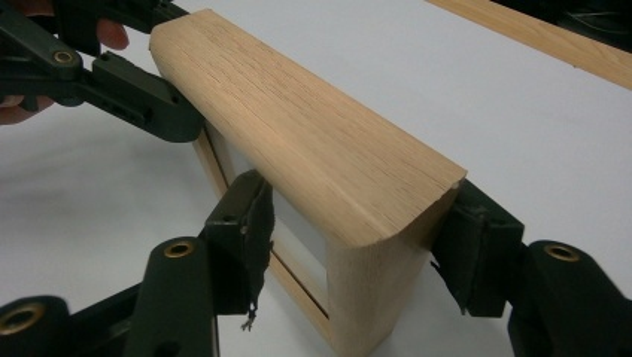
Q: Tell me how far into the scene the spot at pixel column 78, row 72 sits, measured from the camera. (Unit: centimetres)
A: approximately 11.0 centimetres
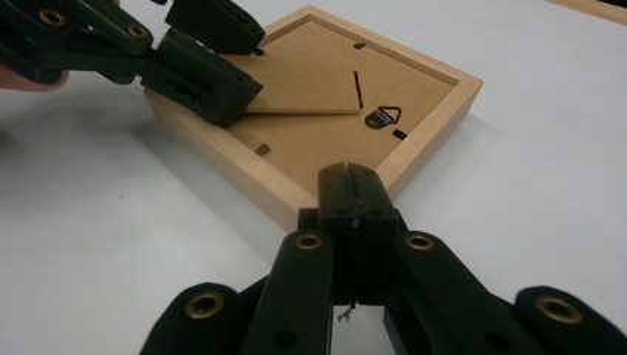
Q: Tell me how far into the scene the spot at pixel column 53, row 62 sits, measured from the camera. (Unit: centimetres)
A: approximately 9.1 centimetres
